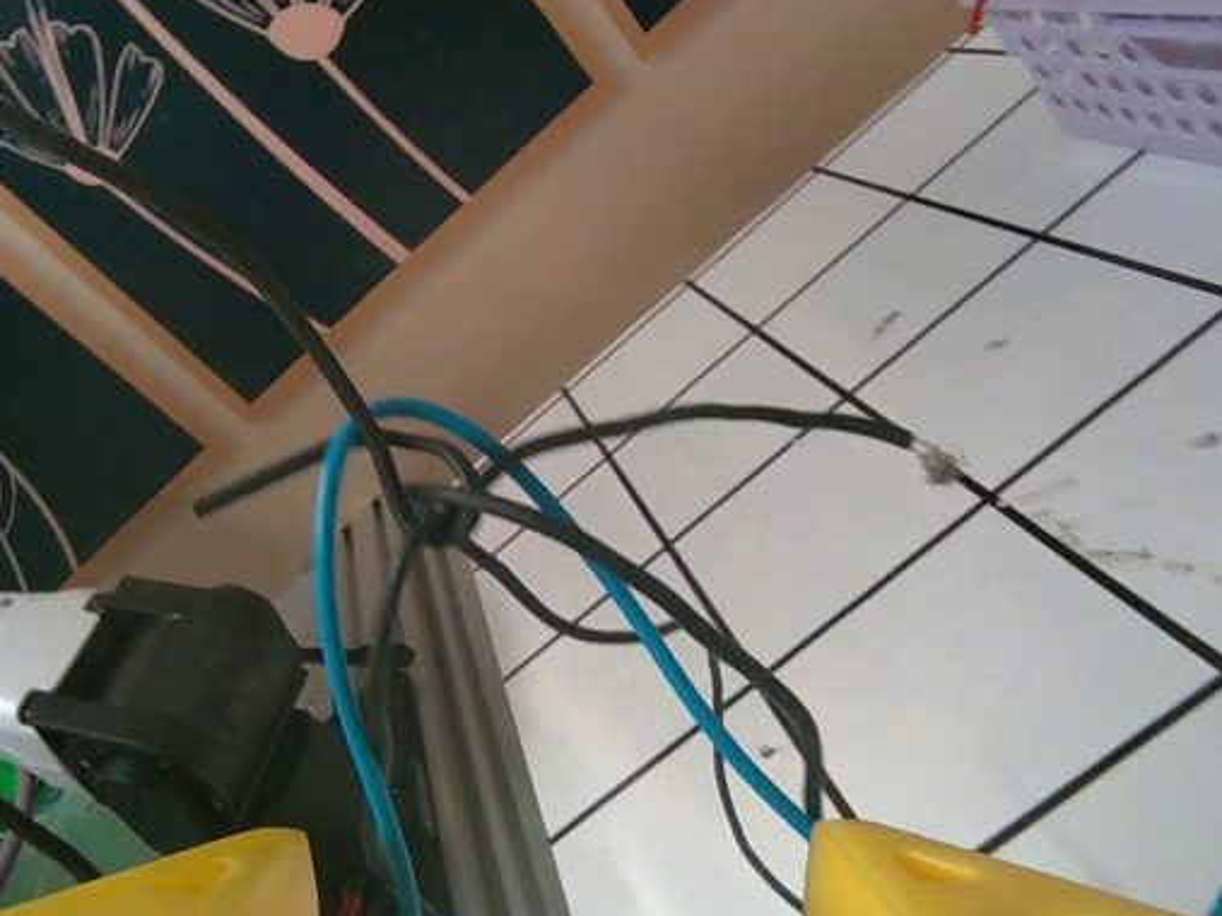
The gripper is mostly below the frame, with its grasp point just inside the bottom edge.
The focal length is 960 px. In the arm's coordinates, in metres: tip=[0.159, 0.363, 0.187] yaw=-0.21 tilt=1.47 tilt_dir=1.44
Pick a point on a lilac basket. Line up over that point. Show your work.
Lilac basket: at (1136, 66)
Where the gripper would land: below the picture
Error right in the picture ≈ 0.183 m
Error up in the picture ≈ 0.312 m
Picture right, in the arm's axes = (cos(yaw), sin(yaw)) = (cos(-0.21), sin(-0.21)) = (0.978, -0.208)
Picture up, in the arm's axes = (-sin(yaw), cos(yaw)) = (0.208, 0.978)
Move = error right × picture right + error up × picture up = 0.183 × (0.978, -0.208) + 0.312 × (0.208, 0.978) = (0.244, 0.267) m
Goal = tip + move = (0.159, 0.363) + (0.244, 0.267) = (0.403, 0.630) m
Distance to move = √(0.244² + 0.267²) = 0.362 m
Lined up to begin with (within 0.02 m)? 0.362 ≥ 0.02, so no
